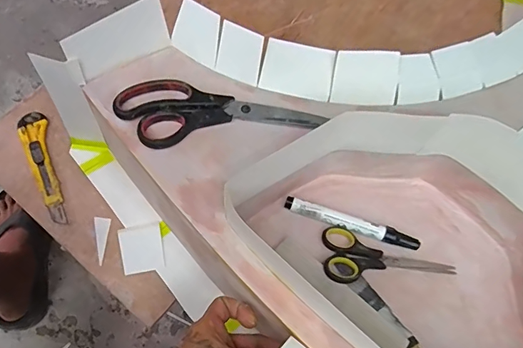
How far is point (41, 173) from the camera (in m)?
0.564
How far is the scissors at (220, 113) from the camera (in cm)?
43.3
